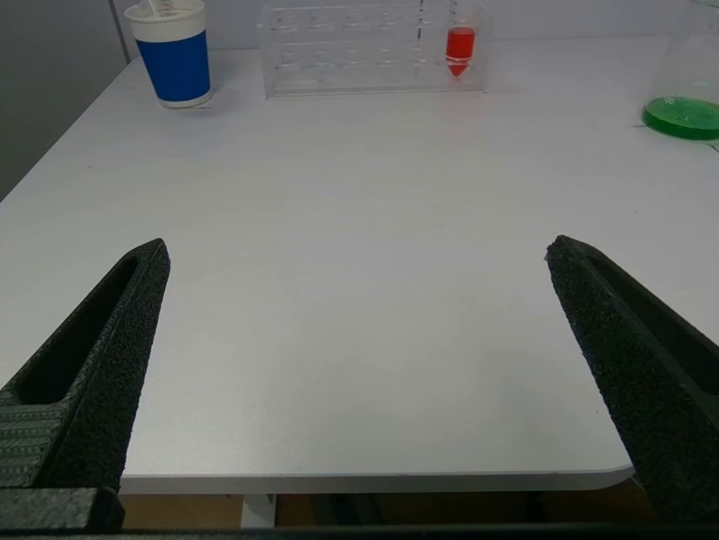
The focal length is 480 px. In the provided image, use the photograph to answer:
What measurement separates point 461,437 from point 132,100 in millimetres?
512

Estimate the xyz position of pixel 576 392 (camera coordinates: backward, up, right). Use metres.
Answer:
(-0.248, -0.061, 0.108)

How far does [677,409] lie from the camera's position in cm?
8.1

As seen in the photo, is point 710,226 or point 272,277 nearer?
point 272,277

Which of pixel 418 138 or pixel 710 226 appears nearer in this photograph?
pixel 710 226

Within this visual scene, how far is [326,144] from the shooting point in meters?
0.443

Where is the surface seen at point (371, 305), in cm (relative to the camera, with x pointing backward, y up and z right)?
(-29.1, -2.1, 0.6)

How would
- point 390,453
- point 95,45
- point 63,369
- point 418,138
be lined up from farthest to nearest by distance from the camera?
point 95,45 → point 418,138 → point 390,453 → point 63,369

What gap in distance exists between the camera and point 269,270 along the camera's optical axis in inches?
12.37

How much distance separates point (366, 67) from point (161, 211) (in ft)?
0.996

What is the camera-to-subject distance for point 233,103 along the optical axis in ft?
1.708

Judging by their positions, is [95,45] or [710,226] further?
[95,45]

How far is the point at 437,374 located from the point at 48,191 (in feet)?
1.160

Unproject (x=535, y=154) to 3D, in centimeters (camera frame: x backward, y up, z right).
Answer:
(-42.5, 10.0, 15.0)

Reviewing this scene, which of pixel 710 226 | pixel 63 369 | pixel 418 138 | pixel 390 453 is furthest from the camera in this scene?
pixel 418 138

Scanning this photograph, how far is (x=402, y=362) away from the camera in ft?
0.855

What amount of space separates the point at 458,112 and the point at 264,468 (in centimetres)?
39.7

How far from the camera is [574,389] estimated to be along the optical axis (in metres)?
0.249

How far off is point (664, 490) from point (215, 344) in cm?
22.8

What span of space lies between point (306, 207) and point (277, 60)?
280 millimetres

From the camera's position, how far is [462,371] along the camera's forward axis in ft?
0.842

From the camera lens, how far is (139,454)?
0.220m

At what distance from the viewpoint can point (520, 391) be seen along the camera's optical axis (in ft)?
0.815
